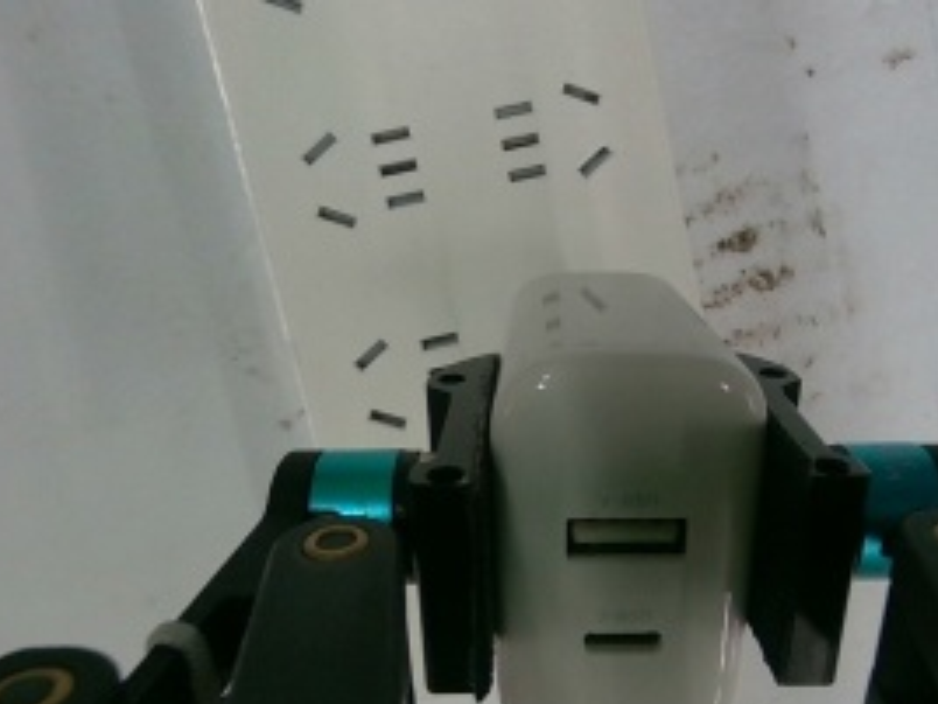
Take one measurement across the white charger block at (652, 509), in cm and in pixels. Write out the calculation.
Real size ~ 3.0 cm
Opposite edges: (498, 509), (754, 509)
Size in pixels = 754 - 498 = 256 px
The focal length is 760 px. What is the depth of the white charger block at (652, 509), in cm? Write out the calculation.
Depth = focal length * real size / size in pixels = 760 * 3.0 / 256 = 8.9 cm
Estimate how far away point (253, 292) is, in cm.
17.9
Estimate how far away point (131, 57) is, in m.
0.167
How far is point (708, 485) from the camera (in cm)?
8.8
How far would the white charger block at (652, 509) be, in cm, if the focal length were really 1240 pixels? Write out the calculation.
Depth = focal length * real size / size in pixels = 1240 * 3.0 / 256 = 14.5 cm
